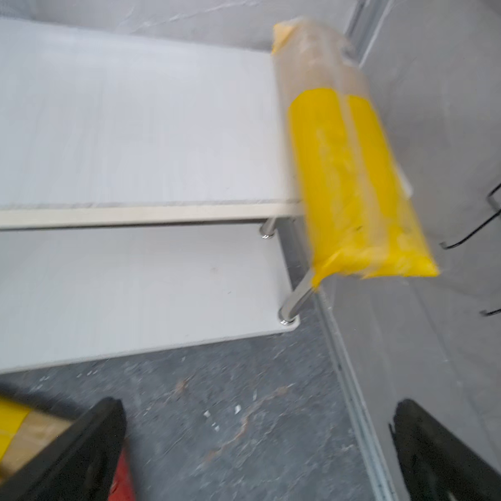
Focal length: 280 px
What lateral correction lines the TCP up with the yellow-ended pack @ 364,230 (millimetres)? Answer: right: 60 mm
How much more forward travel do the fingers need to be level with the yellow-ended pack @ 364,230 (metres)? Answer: 0.083 m
